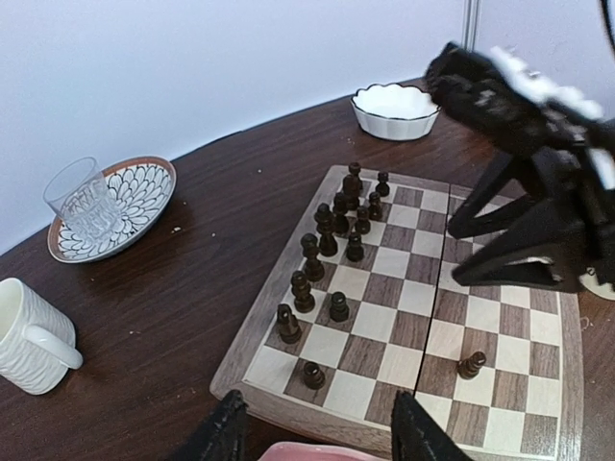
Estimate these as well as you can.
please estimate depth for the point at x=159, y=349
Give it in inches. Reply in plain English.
About 10.5 inches.
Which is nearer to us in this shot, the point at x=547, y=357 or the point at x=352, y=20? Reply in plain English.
Looks like the point at x=547, y=357.
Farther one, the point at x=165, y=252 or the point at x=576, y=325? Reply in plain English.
Probably the point at x=165, y=252.
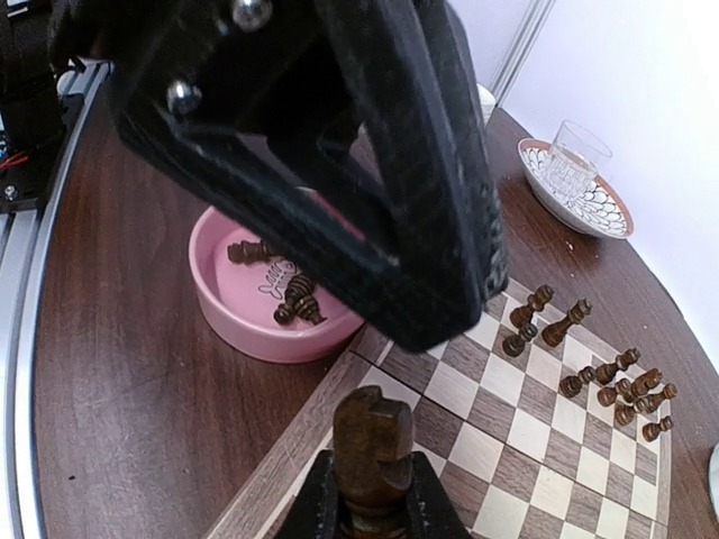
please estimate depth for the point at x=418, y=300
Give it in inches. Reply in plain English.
About 2.4 inches.
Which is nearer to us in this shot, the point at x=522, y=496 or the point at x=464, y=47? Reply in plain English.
Looks like the point at x=464, y=47.
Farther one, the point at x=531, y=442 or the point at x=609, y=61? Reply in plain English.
Probably the point at x=609, y=61.
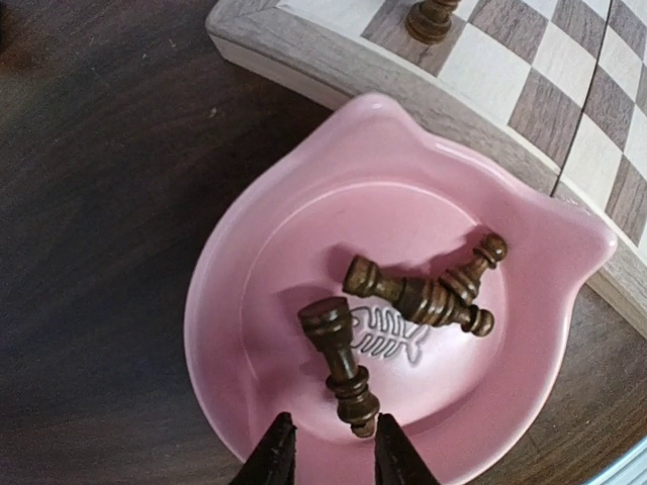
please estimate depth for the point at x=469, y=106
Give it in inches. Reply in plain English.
About 4.1 inches.
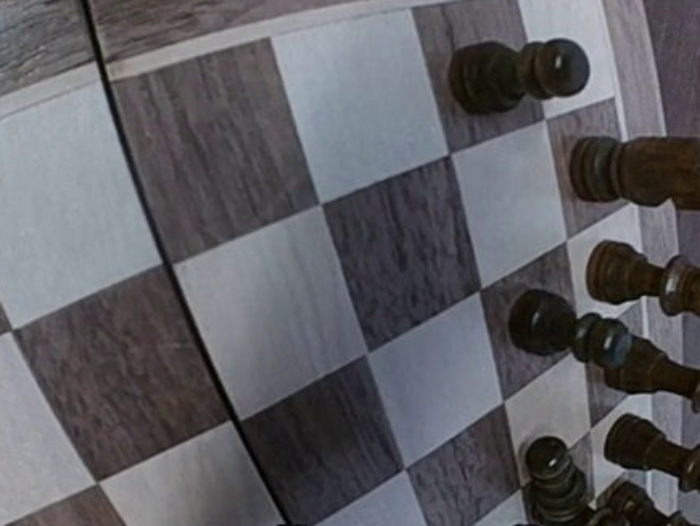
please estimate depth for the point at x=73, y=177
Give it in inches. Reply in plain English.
About 3.0 inches.
